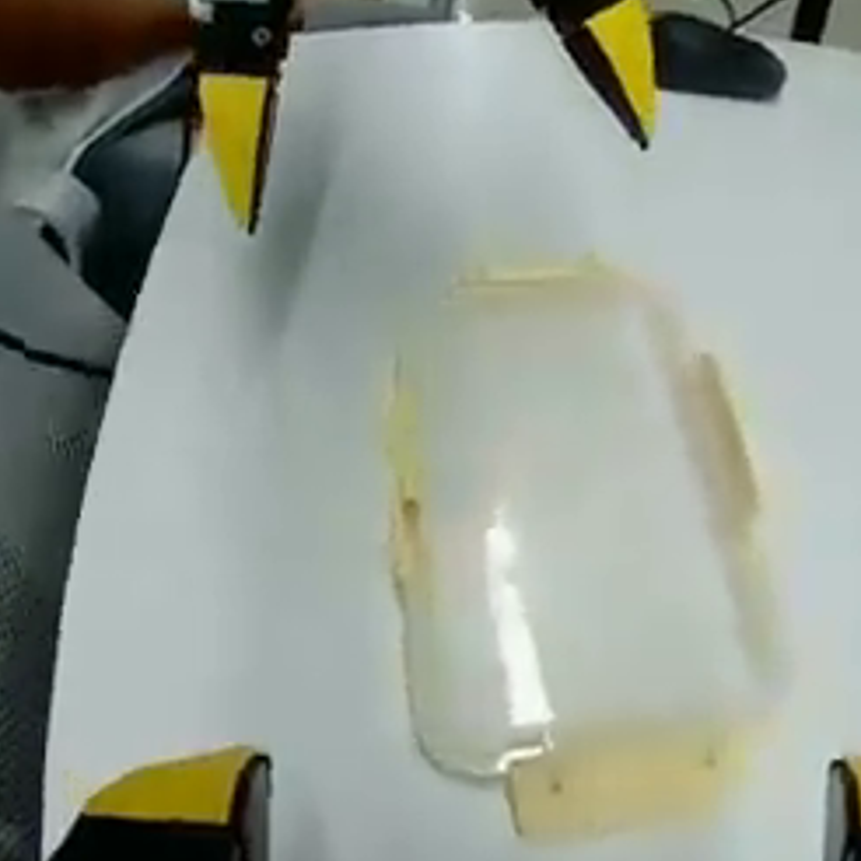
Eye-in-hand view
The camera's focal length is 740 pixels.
> Am I right that the container is wider than 3 inches? Yes or no?
yes
> What depth does the camera see the container at? (Unit: inches)
roughly 8.9 inches
